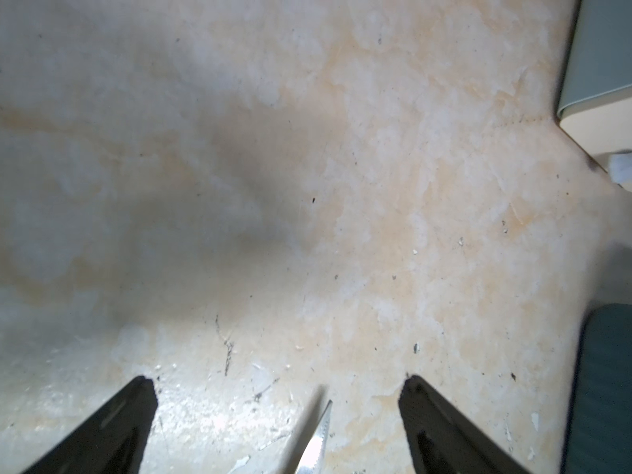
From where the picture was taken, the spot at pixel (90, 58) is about 9.8 cm away.
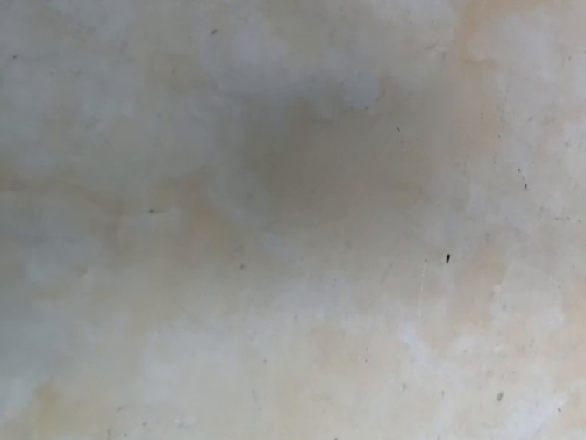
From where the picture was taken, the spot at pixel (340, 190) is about 18.1 cm away.
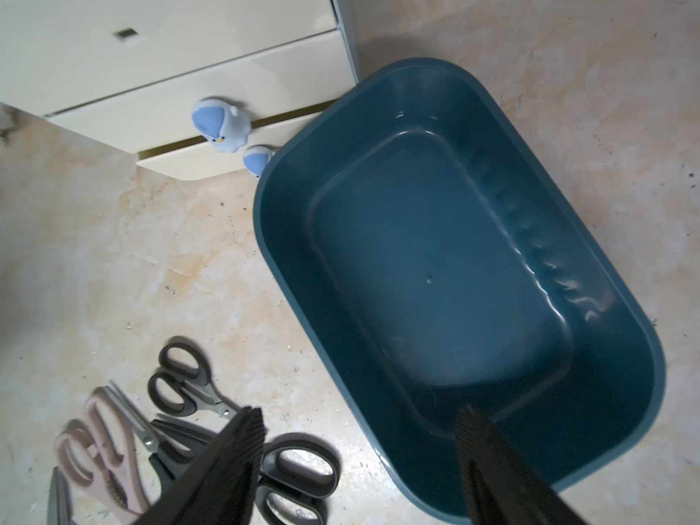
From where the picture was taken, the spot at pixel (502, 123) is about 16.8 cm away.
